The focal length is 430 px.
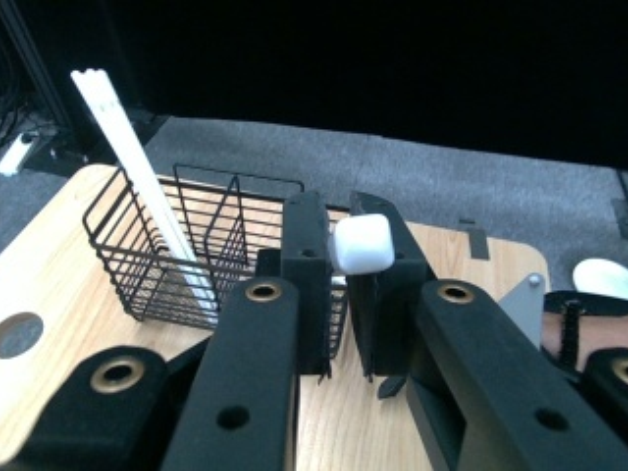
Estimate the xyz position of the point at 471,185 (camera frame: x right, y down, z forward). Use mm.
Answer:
(544, -173, 1473)

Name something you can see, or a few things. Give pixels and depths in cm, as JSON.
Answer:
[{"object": "white-handled utensil", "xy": [364, 244], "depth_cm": 8.3}, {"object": "white stick", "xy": [142, 177], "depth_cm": 34.9}]

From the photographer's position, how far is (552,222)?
4.497ft

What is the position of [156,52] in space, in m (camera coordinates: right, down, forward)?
(-0.463, -0.538, 1.228)

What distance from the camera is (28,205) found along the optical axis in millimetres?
1406

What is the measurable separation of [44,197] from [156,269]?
125.0cm

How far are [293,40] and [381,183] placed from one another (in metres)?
0.576

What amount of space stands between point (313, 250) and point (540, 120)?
1257mm

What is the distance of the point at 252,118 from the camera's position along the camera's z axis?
1372 mm

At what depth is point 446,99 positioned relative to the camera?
3.753ft

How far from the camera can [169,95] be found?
4.416ft

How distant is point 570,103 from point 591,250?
19.05 inches

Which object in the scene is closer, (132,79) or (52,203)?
(52,203)

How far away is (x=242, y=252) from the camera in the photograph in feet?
1.522

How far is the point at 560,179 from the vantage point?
1.506 m

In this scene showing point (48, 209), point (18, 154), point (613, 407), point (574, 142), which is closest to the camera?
point (613, 407)

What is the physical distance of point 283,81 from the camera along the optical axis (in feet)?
3.954

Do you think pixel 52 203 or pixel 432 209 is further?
pixel 432 209
